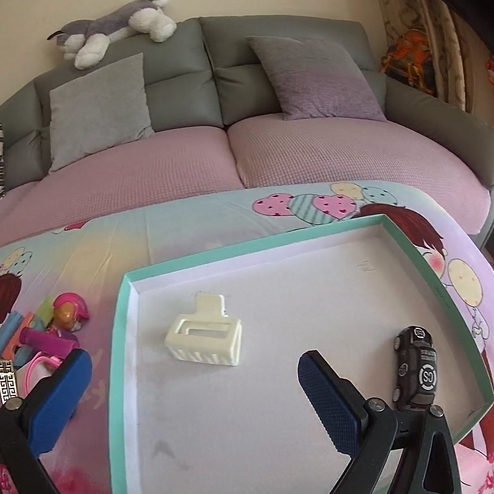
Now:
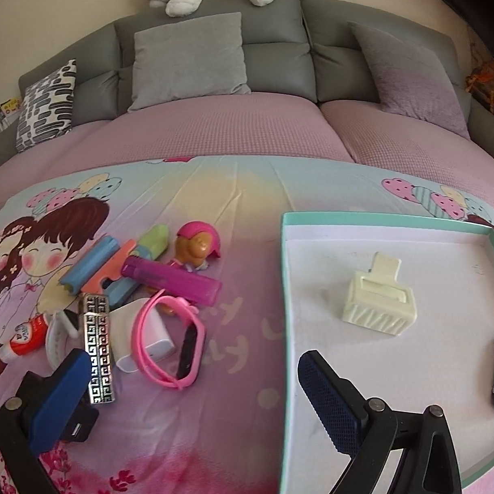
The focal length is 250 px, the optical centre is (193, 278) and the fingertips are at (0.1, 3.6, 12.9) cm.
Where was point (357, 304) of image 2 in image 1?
[170, 346]
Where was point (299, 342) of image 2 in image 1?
[140, 381]
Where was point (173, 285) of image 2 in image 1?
[48, 347]
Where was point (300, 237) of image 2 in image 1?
[146, 289]
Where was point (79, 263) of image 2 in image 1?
out of view
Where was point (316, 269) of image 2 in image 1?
[160, 314]
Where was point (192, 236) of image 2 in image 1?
[59, 307]
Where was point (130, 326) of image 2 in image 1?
[23, 381]
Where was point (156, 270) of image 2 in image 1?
[38, 337]
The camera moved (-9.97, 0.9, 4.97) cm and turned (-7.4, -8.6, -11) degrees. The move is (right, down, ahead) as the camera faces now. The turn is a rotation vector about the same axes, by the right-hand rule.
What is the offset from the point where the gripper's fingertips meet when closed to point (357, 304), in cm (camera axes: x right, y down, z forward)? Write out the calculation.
Match in image 1: (170, 346)
Lens distortion: too large to triangulate
Depth by eye ≈ 13.2 cm
Right of the camera ≈ 10.4 cm
Down from the camera ≈ 1.7 cm
Offset = (right, down, depth) - fingertips = (10.4, 1.7, 13.2) - (0.1, 3.6, 12.9) = (10.3, -1.9, 0.3) cm
Between the fingers? no
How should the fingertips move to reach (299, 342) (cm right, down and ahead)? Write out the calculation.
Match in image 1: (140, 381)
Lens distortion: too large to triangulate
Depth by eye ≈ 15.5 cm
Right of the camera ≈ 7.3 cm
Down from the camera ≈ 4.4 cm
Offset = (right, down, depth) - fingertips = (7.3, 4.4, 15.5) - (0.1, 3.6, 12.9) = (7.2, 0.8, 2.6) cm
Between the fingers? no
